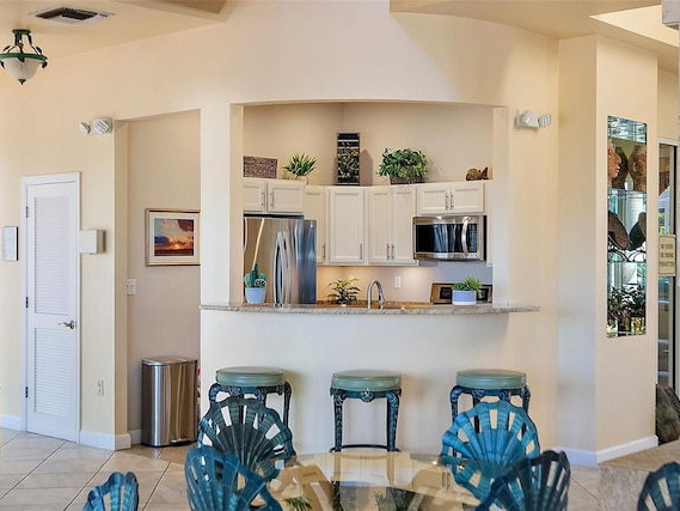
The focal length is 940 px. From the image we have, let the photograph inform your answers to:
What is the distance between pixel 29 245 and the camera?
24.9 ft

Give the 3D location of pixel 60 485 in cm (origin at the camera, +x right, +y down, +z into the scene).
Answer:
(-176, 145, 592)

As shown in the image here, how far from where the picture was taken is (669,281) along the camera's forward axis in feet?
25.8

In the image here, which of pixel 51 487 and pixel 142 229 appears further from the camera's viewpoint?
pixel 142 229

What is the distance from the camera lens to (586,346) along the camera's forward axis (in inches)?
250

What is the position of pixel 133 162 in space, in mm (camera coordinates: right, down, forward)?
(-1555, -701, 7060)

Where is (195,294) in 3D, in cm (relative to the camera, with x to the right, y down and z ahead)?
(-115, 31, 748)

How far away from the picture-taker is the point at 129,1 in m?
5.64

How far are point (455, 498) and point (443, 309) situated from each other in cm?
256

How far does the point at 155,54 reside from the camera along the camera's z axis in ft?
21.5

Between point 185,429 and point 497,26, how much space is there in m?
3.70

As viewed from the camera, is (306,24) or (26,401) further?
(26,401)

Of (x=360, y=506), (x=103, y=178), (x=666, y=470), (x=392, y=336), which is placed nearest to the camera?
(x=666, y=470)

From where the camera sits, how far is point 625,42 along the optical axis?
21.3 ft

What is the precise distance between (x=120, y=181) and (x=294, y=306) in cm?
194

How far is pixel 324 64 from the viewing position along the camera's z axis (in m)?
5.90

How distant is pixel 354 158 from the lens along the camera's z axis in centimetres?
817

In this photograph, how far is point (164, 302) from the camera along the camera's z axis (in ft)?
23.9

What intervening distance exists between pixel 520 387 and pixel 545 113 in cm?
196

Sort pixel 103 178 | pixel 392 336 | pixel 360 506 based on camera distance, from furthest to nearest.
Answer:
pixel 103 178 > pixel 392 336 > pixel 360 506

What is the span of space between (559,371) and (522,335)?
1.60 feet

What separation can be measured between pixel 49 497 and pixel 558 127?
4.10 m
